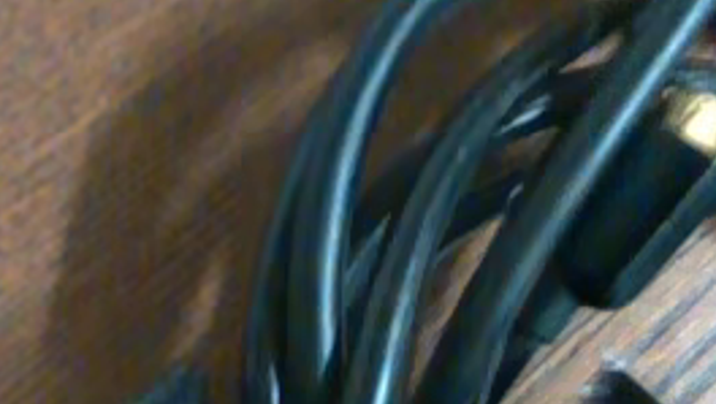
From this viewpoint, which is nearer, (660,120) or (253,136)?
(660,120)

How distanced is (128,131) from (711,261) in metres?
0.086

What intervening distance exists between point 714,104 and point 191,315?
73 millimetres

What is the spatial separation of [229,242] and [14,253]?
0.029m

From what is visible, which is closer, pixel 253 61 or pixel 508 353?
pixel 508 353

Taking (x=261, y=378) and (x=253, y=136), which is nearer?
(x=261, y=378)

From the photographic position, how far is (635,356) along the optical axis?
0.402ft

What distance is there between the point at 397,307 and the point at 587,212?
0.074ft

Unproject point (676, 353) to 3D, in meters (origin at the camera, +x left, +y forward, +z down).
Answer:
(-0.044, 0.123, 0.021)

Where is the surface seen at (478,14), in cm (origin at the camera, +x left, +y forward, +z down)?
(-1.8, 12.9, -2.8)

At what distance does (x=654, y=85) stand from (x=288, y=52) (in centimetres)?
5.8

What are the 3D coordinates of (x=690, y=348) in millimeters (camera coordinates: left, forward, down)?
(-47, 123, 20)

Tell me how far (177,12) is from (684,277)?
0.084 metres

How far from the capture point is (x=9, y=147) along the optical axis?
0.418 ft

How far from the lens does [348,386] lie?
3.68 inches

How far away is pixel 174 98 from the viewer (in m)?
0.129

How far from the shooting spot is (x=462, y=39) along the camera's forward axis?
129 millimetres

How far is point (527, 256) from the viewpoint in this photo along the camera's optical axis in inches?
3.61

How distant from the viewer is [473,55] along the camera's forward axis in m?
0.129

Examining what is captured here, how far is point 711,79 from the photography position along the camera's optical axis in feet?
0.368

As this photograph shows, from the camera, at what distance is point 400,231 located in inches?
3.87
